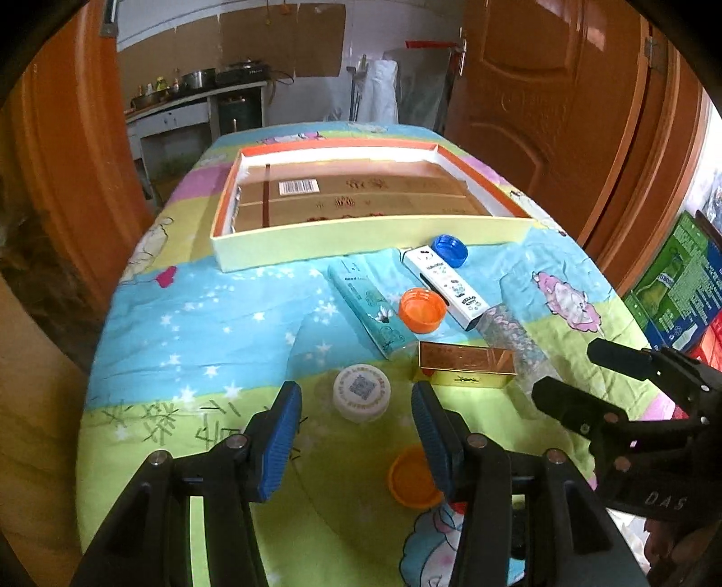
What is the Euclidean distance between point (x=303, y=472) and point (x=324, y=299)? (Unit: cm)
11.1 cm
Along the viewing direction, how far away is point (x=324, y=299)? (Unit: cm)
18.6 cm
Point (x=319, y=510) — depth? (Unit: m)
0.105 m
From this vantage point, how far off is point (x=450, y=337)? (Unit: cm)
17.3 cm
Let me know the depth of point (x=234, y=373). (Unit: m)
0.145 m
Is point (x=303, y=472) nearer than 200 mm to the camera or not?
Yes
